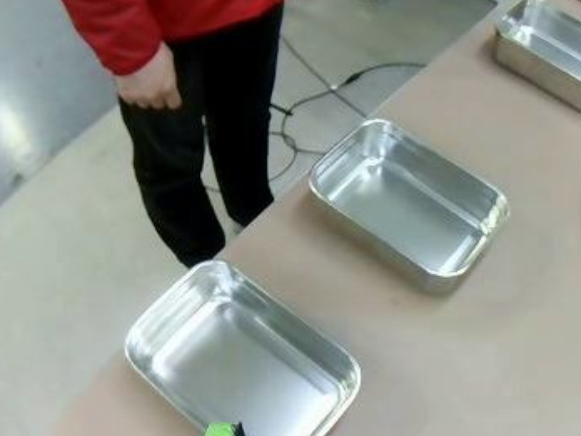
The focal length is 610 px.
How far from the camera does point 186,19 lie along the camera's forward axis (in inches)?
32.96

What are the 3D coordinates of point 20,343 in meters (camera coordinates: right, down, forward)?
(-0.749, 0.324, 1.532)

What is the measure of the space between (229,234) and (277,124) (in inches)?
17.23

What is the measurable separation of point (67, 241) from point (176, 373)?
51.03 inches

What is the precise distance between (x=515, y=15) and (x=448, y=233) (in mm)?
379

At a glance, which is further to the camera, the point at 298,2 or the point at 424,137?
the point at 298,2

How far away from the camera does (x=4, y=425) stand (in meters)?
1.40

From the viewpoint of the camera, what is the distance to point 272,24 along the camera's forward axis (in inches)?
42.93

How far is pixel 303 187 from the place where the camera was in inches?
25.94

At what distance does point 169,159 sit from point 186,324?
0.65 meters

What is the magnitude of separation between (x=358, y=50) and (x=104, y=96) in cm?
91.1

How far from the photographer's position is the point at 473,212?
62.2 centimetres

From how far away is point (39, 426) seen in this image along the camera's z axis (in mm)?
1399

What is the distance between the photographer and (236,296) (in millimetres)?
556

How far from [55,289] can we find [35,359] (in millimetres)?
211

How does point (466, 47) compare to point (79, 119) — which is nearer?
point (466, 47)

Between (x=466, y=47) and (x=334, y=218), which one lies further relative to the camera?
(x=466, y=47)

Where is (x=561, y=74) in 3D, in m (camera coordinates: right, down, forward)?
(0.339, -0.190, 0.705)

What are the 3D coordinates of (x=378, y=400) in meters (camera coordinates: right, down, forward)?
(0.077, 0.164, 0.525)

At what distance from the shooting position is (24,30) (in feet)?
7.51

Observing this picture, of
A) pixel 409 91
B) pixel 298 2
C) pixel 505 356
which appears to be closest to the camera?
pixel 505 356

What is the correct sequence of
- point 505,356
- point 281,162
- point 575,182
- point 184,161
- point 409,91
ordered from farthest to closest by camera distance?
point 281,162 > point 184,161 > point 409,91 > point 575,182 > point 505,356

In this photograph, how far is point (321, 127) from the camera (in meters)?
1.92
